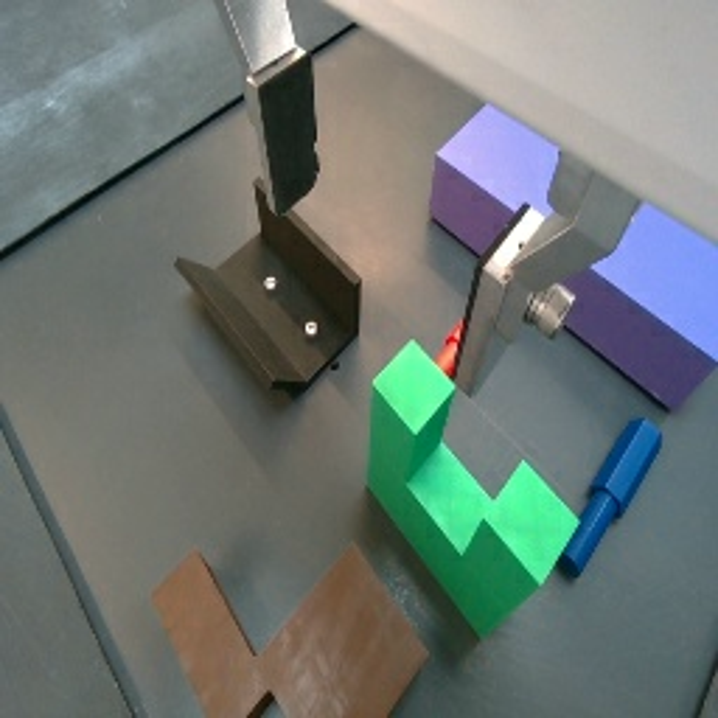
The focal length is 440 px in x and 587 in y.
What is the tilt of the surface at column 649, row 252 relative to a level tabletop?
1°
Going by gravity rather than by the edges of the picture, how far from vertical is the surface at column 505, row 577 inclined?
0°
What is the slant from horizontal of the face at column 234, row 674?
1°
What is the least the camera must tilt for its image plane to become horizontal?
34°
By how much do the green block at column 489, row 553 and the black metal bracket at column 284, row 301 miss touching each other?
2.8 in
